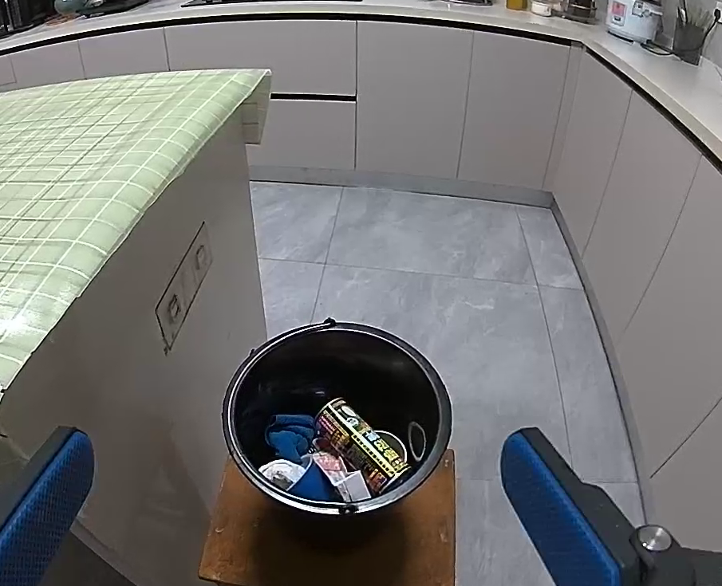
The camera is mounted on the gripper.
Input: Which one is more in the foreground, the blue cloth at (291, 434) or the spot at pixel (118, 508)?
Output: the spot at pixel (118, 508)
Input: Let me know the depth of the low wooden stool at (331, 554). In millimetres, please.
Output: 609 mm
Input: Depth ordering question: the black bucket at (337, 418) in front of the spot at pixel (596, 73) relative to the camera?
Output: yes
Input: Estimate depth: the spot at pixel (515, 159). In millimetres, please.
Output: 1944 mm
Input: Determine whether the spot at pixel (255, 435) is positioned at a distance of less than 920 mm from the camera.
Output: yes
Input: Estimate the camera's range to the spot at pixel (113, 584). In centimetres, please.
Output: 86.4 cm
